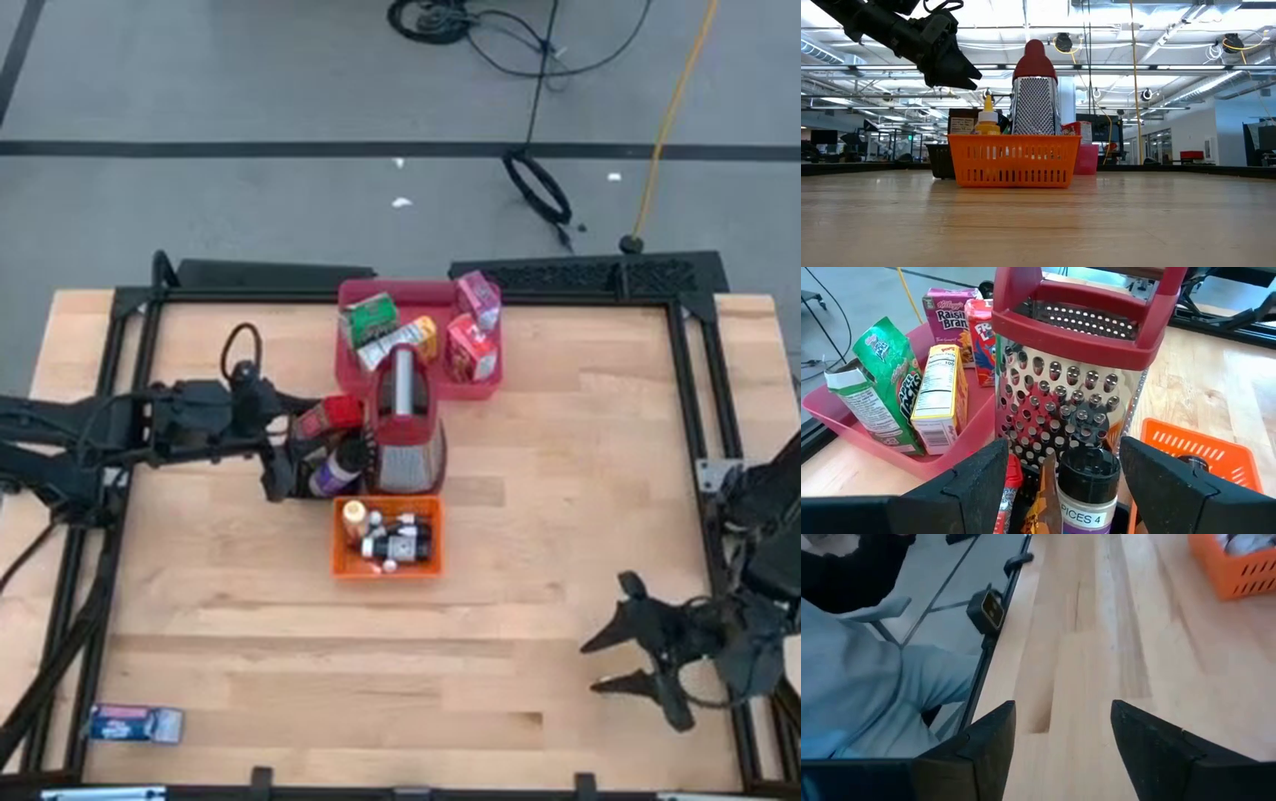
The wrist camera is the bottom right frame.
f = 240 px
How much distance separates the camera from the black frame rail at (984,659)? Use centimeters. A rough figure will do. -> about 33 centimeters
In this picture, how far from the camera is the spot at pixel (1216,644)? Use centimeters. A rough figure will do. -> about 23 centimeters
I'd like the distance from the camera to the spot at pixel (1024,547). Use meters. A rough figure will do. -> about 0.52 meters
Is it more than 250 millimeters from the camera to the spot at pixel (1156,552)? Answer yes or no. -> yes
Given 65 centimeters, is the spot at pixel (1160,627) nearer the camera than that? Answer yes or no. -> yes
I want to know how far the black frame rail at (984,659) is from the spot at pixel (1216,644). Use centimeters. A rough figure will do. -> about 26 centimeters
